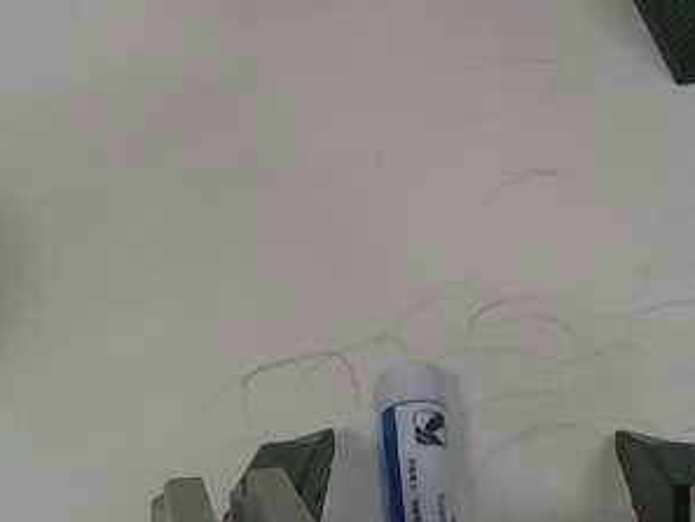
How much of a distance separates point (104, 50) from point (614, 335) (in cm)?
19.1

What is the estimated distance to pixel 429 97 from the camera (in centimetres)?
29.2

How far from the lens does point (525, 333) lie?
9.58 inches

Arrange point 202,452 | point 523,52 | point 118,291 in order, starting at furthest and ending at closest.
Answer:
point 523,52 > point 118,291 > point 202,452

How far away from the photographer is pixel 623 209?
0.864ft

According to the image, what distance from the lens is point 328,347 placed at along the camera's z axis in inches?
9.68

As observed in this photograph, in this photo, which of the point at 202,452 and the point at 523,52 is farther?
the point at 523,52

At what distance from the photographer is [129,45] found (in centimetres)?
31.4

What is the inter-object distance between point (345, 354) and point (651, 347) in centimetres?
8.2

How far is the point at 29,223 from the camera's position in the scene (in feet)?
0.90

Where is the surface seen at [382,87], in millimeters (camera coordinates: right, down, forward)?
(12, -56, 296)

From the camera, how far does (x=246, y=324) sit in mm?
252

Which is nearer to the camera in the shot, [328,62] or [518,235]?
[518,235]

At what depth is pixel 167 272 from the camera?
26.3 cm

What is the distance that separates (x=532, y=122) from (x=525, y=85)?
16 mm

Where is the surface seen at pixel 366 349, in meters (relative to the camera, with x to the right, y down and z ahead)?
(0.005, 0.024, 0.244)

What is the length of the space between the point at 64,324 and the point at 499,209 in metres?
0.12

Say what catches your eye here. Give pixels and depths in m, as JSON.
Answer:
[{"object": "blue pen", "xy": [415, 469], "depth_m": 0.210}]
